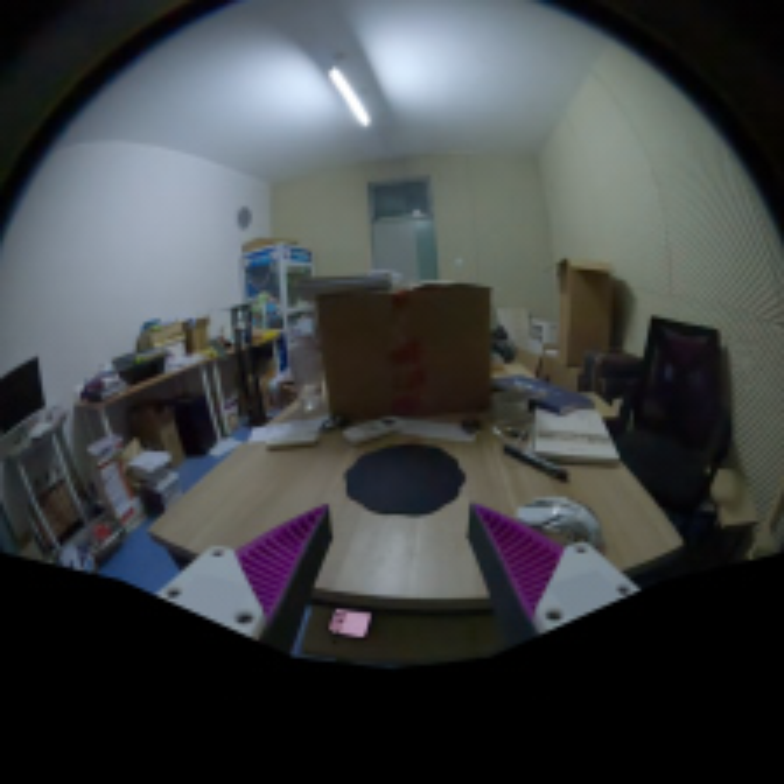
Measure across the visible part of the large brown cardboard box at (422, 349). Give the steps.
Real size: about 39.8 cm
Endpoints: (324, 355), (488, 346)
Apparent size = sqrt((488 - 324)^2 + (355 - 346)^2) = 164 px
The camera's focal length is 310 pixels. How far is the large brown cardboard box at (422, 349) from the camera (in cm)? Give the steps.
Distance from the camera = focal length * real size / apparent size = 310 * 39.8 / 164 = 75.2 cm
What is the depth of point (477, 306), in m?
0.68
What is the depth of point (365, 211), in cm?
368.8
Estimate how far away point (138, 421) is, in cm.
166.0
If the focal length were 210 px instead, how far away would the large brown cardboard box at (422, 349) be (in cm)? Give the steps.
Distance from the camera = focal length * real size / apparent size = 210 * 39.8 / 164 = 51.0 cm
